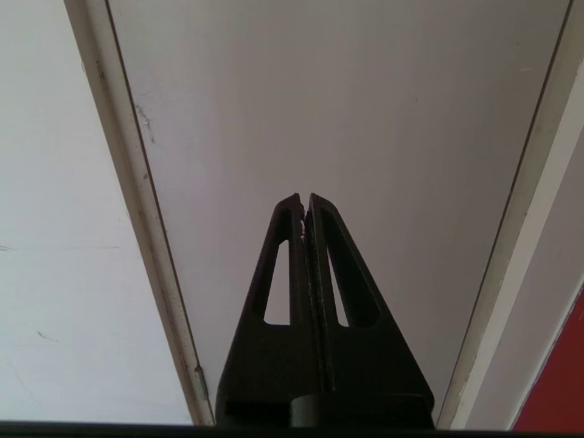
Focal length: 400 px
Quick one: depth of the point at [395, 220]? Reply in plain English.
60.3 cm.
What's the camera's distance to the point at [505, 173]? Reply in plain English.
Roughly 56.0 cm from the viewpoint.
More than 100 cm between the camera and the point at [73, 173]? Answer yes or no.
no
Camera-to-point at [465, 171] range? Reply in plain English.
About 55.9 cm.
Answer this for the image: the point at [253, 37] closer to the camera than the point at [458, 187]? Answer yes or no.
yes
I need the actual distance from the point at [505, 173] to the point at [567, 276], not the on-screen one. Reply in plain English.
It comes to 19.3 cm.
